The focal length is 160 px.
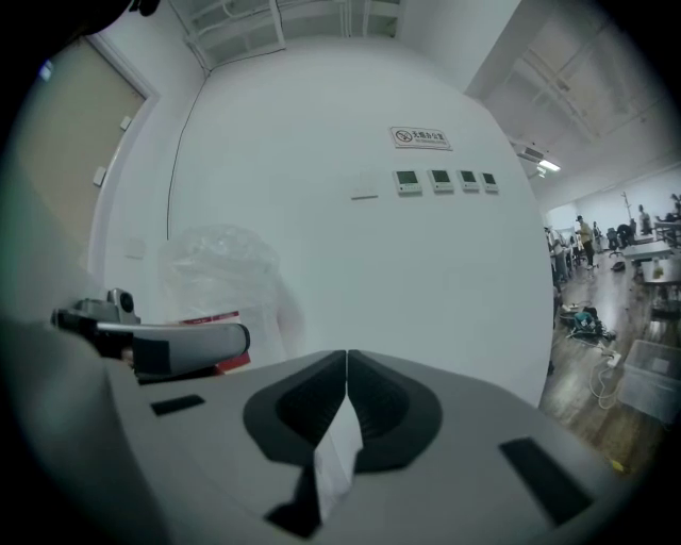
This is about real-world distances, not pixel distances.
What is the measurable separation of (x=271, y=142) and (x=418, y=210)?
59.5 centimetres

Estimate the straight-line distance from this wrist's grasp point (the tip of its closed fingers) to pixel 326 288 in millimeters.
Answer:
353

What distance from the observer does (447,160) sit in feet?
1.57

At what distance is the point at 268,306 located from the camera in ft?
1.01

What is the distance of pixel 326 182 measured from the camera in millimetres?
472

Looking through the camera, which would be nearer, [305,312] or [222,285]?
[222,285]

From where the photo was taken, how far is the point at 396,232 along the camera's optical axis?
46.7 centimetres

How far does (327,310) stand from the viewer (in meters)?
0.45

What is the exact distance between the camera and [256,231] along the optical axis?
46.3 centimetres

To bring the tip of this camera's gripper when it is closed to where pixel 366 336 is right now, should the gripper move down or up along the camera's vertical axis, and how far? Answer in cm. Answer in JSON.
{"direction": "down", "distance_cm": 13.7}

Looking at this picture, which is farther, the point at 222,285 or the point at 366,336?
the point at 366,336

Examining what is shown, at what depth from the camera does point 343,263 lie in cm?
46.1

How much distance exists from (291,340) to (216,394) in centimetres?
45.3

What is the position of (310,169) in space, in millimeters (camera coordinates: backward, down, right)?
(-474, -342, -113)

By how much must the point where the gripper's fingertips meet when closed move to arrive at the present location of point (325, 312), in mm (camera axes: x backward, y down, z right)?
(-346, 63, -48)

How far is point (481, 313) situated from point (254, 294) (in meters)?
0.68

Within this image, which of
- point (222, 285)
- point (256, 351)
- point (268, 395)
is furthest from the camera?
point (256, 351)

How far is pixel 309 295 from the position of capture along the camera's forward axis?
1.494ft

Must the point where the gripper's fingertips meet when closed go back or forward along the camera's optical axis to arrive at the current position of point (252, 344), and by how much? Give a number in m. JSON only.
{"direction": "forward", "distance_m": 0.147}

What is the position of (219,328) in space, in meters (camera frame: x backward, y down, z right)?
(-0.084, 0.036, -0.080)

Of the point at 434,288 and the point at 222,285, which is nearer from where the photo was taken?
the point at 222,285

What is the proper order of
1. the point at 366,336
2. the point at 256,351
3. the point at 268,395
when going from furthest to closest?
the point at 366,336 > the point at 256,351 > the point at 268,395

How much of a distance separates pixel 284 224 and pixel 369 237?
0.866ft

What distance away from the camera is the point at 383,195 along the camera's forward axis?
18.57 inches

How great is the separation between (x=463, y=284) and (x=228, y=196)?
2.849ft

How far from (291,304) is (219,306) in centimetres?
24.0

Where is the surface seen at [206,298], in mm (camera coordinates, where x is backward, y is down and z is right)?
(-209, 42, -220)
